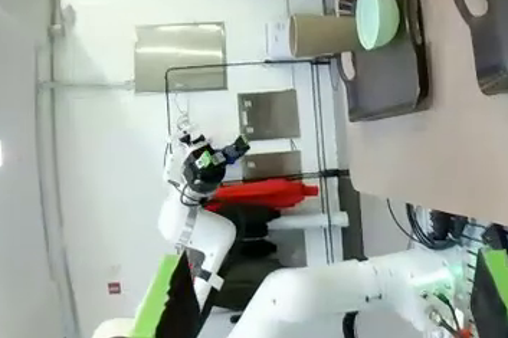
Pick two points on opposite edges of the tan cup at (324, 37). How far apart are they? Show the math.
True size ≈ 7.1 cm
Endpoints: (324, 16), (324, 53)
Size in pixels = 53 − 16 = 37 px
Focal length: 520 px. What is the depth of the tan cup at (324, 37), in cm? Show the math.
Depth = focal length × true size / size in pixels = 520 × 7.1 / 37 = 99.8 cm
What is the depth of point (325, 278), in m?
1.005
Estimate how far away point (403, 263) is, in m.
1.054
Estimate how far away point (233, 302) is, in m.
3.940
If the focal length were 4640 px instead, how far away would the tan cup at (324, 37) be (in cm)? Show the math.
Depth = focal length × true size / size in pixels = 4640 × 7.1 / 37 = 890.4 cm
